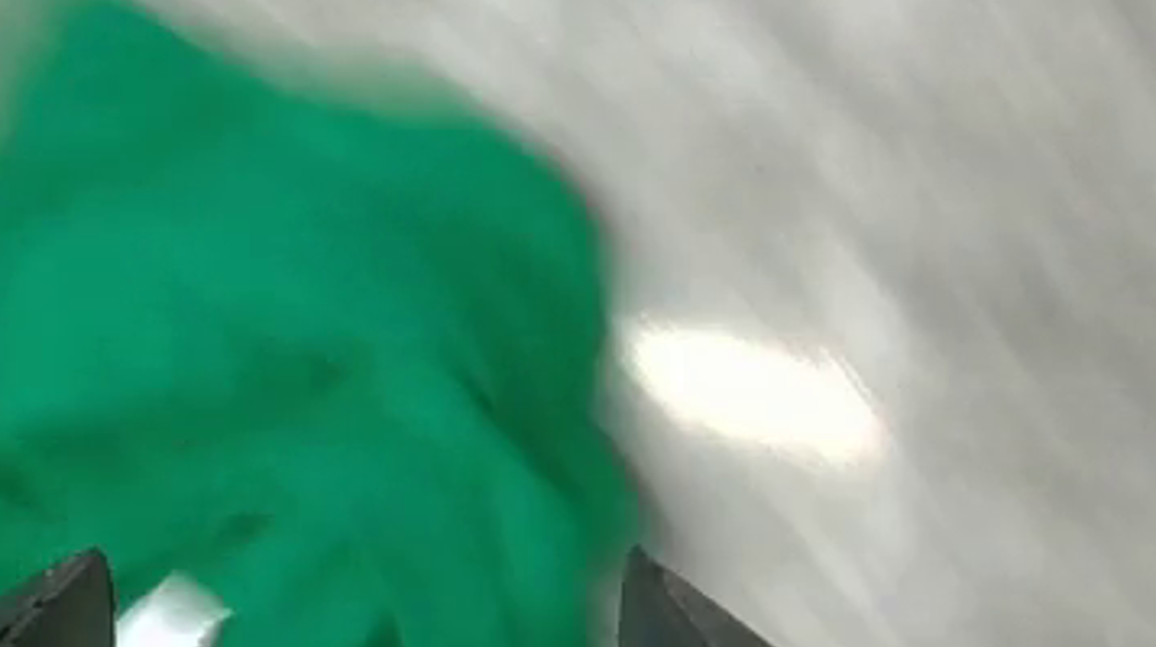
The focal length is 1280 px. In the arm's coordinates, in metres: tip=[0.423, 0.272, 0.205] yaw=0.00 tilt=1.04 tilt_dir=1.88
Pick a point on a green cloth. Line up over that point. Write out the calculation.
Green cloth: at (254, 334)
Going straight down, the gripper lands at: (747, 569)
Gap right in the picture ≈ -0.135 m
Gap up in the picture ≈ 0.067 m
Picture right, in the arm's axes = (cos(yaw), sin(yaw)) = (cos(0.00), sin(0.00)) = (1.000, 0.000)
Picture up, in the arm's axes = (-sin(yaw), cos(yaw)) = (0.000, 1.000)
Move = gap right × picture right + gap up × picture up = -0.135 × (1.000, 0.000) + 0.067 × (0.000, 1.000) = (-0.135, 0.067) m
Target = tip + move = (0.423, 0.272) + (-0.135, 0.067) = (0.288, 0.339) m
Length of the move = √((-0.135)² + 0.067²) = 0.151 m
Lined up already (within 0.02 m)? 0.151 ≥ 0.02, so no
